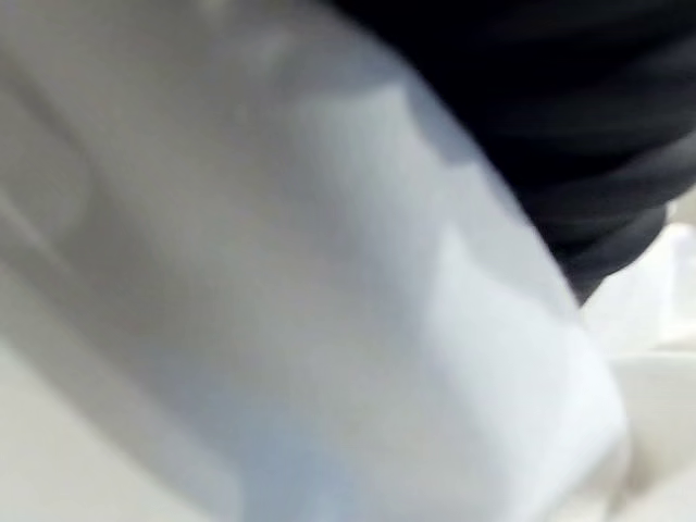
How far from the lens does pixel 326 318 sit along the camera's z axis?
0.087m

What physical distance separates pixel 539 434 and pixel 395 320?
5.8 centimetres

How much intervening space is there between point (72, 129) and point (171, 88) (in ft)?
0.091

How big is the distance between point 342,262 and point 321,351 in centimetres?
2.6

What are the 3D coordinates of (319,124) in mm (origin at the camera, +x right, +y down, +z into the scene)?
(-9, -33, 75)

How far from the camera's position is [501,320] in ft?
0.296

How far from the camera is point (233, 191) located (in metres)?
0.080

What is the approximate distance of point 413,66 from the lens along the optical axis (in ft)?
0.230

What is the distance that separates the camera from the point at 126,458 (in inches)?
3.65

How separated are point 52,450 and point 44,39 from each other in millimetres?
101

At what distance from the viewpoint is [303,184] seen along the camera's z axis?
0.079m

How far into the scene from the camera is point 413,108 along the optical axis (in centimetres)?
7.5

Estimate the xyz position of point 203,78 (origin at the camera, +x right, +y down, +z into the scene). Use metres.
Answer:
(-0.034, -0.043, 0.073)

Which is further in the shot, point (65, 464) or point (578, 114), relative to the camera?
point (65, 464)

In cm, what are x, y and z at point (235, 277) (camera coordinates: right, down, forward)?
(-3.1, 0.2, 8.5)

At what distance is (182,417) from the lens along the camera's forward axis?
0.313ft

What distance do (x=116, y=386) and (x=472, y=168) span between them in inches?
4.41

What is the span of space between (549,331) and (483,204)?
43mm

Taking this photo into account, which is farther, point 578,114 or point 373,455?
point 373,455

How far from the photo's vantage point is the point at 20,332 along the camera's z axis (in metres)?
0.083
